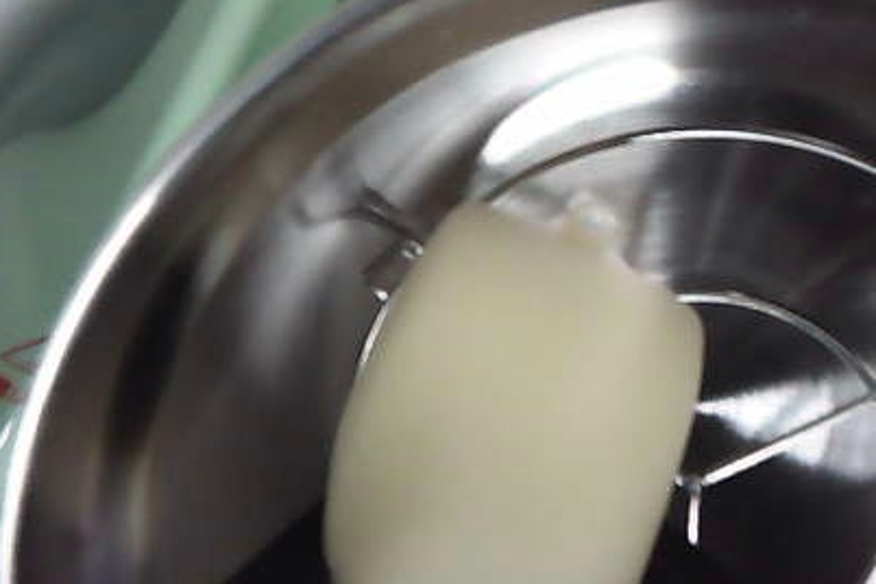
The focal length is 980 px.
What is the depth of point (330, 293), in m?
0.14
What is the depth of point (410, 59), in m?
0.11
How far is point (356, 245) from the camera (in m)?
0.15
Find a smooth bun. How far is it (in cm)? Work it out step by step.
Pixel: (506, 515)
Edge pixels: (339, 432), (657, 533)
Span in pixels = √((657 − 339)² + (533 − 432)²) = 334 px
Real span ≈ 3.2 cm
Depth = focal length × real span ÷ span in pixels = 980 × 3.2 ÷ 334 = 9.4 cm
